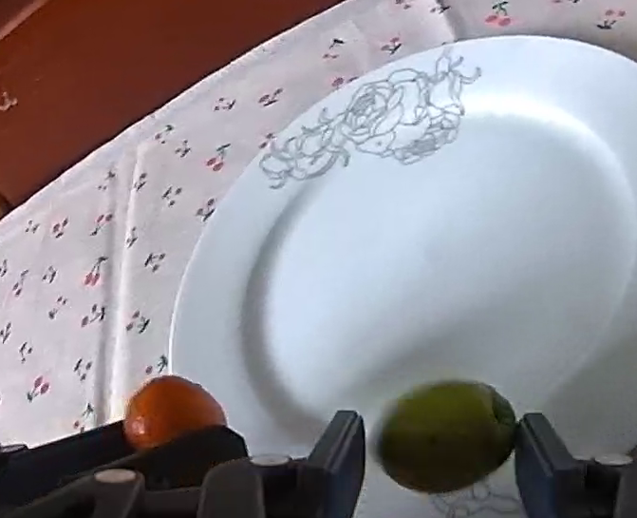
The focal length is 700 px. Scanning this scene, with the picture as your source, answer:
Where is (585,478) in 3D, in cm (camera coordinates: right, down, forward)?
(3.8, 3.2, 9.4)

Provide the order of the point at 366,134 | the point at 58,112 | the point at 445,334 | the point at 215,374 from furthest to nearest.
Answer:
the point at 58,112, the point at 366,134, the point at 215,374, the point at 445,334

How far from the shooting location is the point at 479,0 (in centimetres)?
31.9

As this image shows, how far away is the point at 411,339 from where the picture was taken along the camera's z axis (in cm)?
22.7

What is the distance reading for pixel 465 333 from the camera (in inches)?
8.57

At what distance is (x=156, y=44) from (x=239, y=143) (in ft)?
0.284

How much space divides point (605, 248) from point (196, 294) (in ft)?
0.518

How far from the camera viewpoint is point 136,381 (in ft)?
0.966

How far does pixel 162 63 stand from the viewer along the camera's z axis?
390mm

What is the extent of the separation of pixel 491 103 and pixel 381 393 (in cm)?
12.2

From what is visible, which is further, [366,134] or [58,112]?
[58,112]

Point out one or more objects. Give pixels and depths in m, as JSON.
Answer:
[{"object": "green fruit", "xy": [448, 435], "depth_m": 0.134}, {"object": "orange fruit", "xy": [173, 407], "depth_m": 0.185}, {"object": "plate", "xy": [443, 242], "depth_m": 0.243}]

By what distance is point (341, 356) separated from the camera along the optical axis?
0.238m

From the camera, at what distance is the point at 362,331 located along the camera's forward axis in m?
0.240

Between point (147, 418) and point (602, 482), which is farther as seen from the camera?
point (147, 418)

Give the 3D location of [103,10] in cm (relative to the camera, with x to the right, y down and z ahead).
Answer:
(-12.1, -13.4, 36.0)

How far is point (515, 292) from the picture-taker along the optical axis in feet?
0.710

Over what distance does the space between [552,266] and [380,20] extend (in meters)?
0.190
